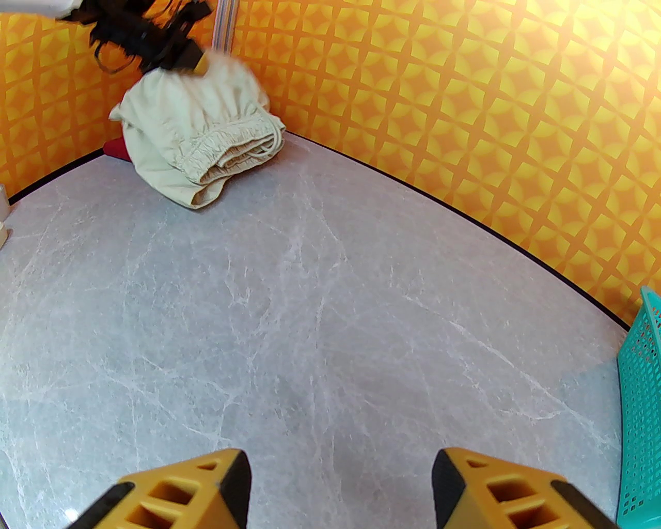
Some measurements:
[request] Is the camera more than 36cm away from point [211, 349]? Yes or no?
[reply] No.
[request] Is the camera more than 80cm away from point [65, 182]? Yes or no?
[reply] No.
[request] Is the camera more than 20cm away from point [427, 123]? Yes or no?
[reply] Yes.
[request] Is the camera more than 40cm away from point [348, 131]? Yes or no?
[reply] Yes.
